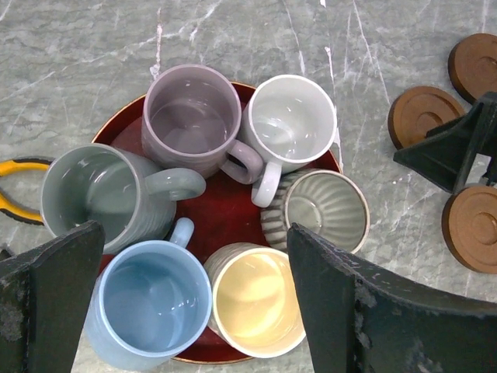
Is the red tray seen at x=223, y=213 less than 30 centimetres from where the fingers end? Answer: yes
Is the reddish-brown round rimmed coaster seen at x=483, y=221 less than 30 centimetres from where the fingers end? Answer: no
